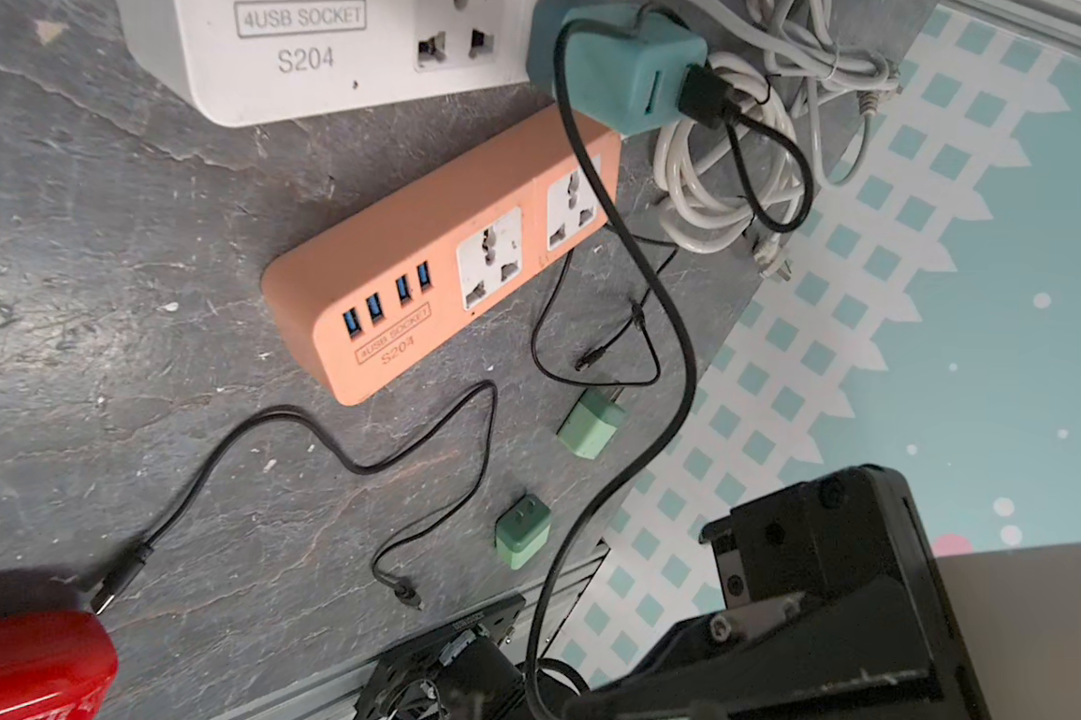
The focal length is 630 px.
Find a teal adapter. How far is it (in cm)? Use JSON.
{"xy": [622, 75], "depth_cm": 19.0}
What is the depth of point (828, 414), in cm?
72.6
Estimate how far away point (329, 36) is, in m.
0.157
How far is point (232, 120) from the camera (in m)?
0.150
